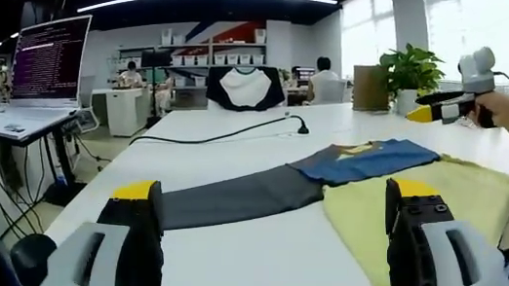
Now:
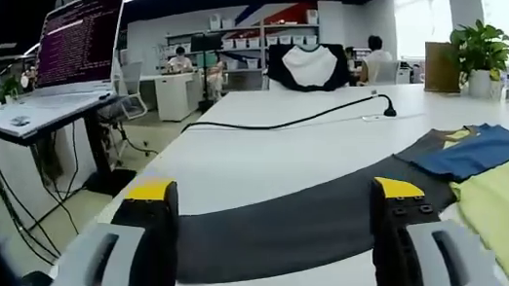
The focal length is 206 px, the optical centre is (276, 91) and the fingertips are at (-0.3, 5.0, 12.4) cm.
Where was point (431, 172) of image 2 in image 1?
[310, 177]
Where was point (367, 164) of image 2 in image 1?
[262, 170]
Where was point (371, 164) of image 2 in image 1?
[266, 170]
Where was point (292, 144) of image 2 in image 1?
[213, 155]
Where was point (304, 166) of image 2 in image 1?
[216, 169]
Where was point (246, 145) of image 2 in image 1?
[178, 156]
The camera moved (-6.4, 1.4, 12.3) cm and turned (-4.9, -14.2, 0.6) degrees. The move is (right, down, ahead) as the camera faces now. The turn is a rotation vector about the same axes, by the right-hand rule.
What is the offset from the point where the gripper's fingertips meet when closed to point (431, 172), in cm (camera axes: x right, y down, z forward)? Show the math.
Match in image 1: (310, 177)
Lens distortion: too large to triangulate
Depth ≈ 20.6 cm
Right of the camera ≈ 21.3 cm
Down from the camera ≈ 11.1 cm
From the fingertips = (right, down, depth) − fingertips = (21.3, 11.1, 20.6) − (-0.3, 5.0, 12.4) = (21.6, 6.1, 8.2) cm
Between the fingers? no
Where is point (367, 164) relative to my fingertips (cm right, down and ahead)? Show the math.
Match in image 1: (262, 170)
Lens distortion: too large to triangulate
Depth ≈ 27.1 cm
Right of the camera ≈ 13.5 cm
Down from the camera ≈ 10.9 cm
From the fingertips = (right, down, depth) − fingertips = (13.5, 10.9, 27.1) − (-0.3, 5.0, 12.4) = (13.8, 5.9, 14.7) cm
Between the fingers? no
